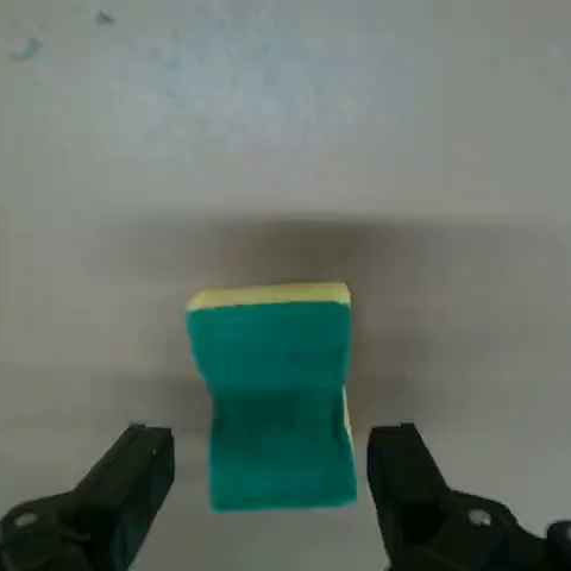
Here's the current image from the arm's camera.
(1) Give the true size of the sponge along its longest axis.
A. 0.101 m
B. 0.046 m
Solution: A. 0.101 m
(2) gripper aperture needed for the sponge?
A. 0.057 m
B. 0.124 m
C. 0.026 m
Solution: A. 0.057 m
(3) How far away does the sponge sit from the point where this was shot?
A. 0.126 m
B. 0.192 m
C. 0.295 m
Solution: B. 0.192 m
